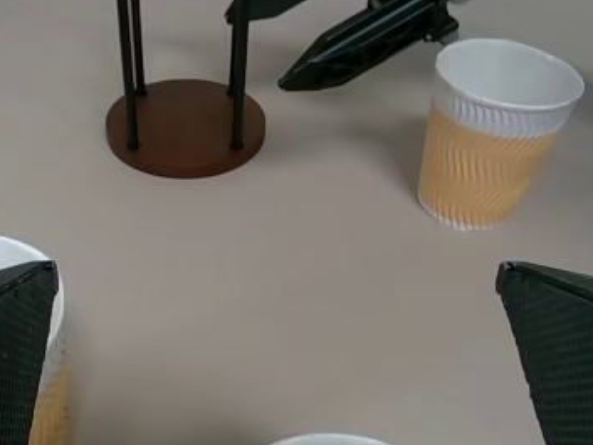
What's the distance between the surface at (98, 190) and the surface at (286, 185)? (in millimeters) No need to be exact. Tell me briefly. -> ~112 millimeters
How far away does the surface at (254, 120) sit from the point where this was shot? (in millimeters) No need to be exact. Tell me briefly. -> Somewhere near 436 millimeters.
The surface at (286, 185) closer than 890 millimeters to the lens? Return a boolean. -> true
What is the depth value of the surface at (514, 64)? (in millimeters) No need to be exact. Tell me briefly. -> Around 347 millimeters.
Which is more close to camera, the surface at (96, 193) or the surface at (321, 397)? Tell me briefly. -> the surface at (321, 397)
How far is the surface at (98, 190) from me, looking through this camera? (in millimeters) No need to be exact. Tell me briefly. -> The camera is 384 millimeters from the surface at (98, 190).
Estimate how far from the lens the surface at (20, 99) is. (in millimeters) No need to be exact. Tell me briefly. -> Its depth is about 449 millimeters.
